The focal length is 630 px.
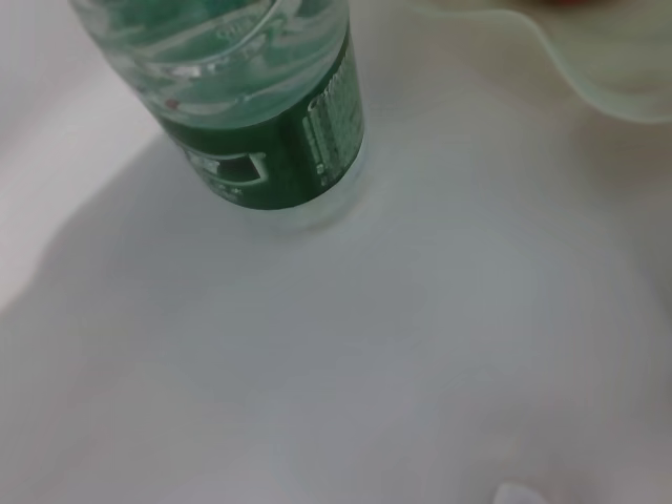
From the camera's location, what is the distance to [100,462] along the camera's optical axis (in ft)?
0.693

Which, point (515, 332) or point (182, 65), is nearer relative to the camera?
point (182, 65)

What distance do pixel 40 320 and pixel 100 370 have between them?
0.099ft

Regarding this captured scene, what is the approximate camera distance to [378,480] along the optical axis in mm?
200

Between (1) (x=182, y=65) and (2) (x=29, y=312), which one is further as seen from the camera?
(2) (x=29, y=312)

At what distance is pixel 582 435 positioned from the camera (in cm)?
19.8

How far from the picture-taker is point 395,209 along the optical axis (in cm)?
22.8

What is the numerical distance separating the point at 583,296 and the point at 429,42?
0.112 m

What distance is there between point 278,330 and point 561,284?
0.096 m

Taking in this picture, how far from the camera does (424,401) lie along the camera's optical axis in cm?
20.6

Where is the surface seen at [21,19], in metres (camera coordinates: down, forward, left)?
(-0.099, 0.272, 0.136)

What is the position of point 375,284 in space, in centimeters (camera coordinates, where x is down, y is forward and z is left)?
(1.1, 22.0, -1.1)

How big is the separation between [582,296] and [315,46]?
0.124 m

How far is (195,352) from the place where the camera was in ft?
0.719

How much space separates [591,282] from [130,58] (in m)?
0.158

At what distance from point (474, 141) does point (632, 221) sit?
6.1 centimetres

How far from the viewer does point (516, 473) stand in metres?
0.197

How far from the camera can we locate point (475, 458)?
199mm

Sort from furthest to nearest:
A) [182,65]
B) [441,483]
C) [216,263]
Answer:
[216,263] > [441,483] > [182,65]

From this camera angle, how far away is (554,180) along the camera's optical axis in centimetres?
22.5

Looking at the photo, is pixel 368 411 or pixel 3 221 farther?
pixel 3 221

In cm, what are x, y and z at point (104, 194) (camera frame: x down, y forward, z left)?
(-2.2, 24.1, 9.0)

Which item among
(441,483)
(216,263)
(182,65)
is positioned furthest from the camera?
(216,263)
